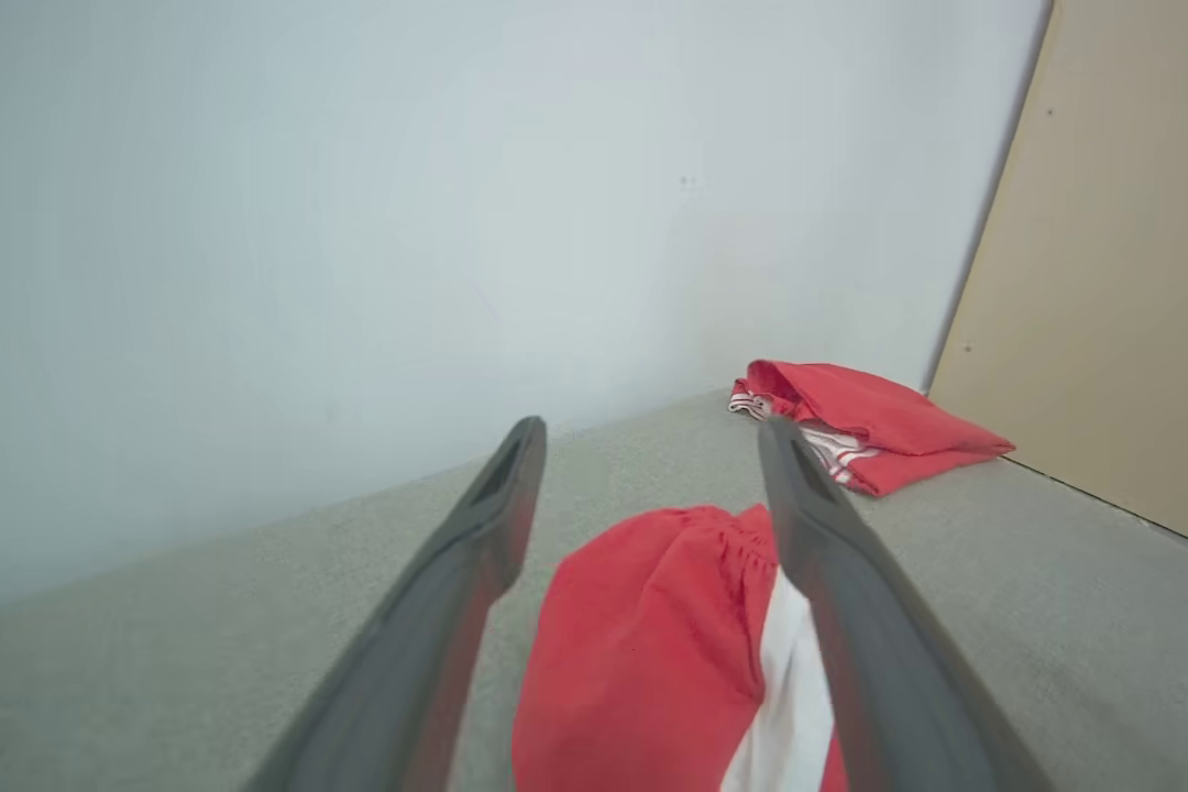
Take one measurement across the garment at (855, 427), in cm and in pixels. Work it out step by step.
Real span ≈ 20.1 cm
Opposite edges: (742, 377), (949, 469)
Span in pixels = √((949 - 742)² + (469 - 377)²) = 227 px
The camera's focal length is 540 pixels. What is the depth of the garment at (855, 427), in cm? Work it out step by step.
Distance = focal length · real span / span in pixels = 540 · 20.1 / 227 = 47.8 cm
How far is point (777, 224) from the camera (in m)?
0.729
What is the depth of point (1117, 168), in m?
0.802
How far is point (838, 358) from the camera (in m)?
0.957
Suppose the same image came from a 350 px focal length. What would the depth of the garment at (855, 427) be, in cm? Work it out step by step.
Distance = focal length · real span / span in pixels = 350 · 20.1 / 227 = 31.0 cm
